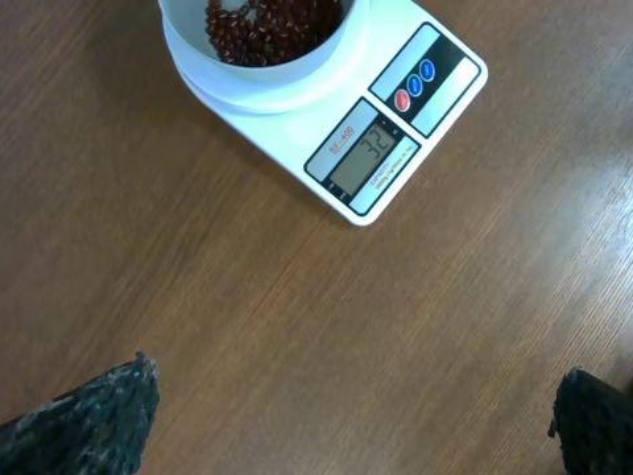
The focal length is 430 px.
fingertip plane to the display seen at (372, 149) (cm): 22.9
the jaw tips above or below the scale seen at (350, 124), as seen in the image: below
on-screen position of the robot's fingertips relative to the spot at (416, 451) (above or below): above
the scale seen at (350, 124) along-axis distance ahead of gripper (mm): 236
